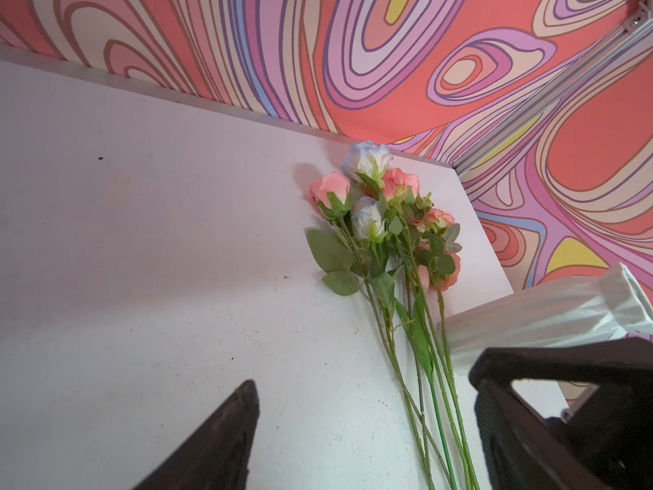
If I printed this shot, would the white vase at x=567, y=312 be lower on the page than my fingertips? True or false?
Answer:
false
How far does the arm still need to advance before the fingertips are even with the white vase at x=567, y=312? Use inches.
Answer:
6.5 in
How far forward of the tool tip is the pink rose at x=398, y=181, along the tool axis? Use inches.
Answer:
15.4 in
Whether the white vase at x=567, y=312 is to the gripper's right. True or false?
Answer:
true
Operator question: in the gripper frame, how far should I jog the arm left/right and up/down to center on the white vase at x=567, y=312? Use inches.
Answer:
8.4 in right, 4.2 in down
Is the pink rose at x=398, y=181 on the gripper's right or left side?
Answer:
right
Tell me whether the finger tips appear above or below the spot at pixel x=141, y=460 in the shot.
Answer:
above
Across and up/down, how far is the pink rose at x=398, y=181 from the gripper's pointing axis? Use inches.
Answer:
2.2 in right, 1.4 in down
